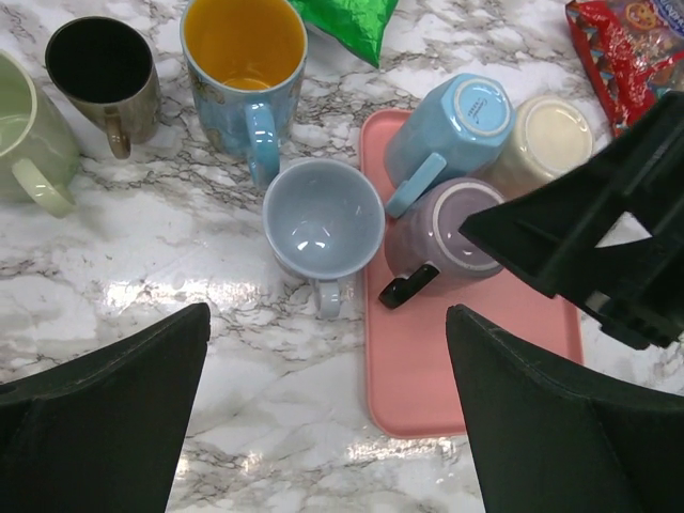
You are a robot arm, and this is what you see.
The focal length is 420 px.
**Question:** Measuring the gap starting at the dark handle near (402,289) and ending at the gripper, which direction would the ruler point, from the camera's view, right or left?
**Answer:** left

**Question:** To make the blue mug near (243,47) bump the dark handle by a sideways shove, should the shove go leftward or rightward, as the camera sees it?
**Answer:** rightward

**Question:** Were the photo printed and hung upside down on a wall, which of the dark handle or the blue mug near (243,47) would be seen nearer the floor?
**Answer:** the blue mug

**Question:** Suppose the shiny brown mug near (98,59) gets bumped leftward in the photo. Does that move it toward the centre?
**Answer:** no

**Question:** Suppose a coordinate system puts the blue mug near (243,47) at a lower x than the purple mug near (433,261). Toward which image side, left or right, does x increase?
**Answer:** right

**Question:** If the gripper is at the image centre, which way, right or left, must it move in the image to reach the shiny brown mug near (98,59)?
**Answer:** left

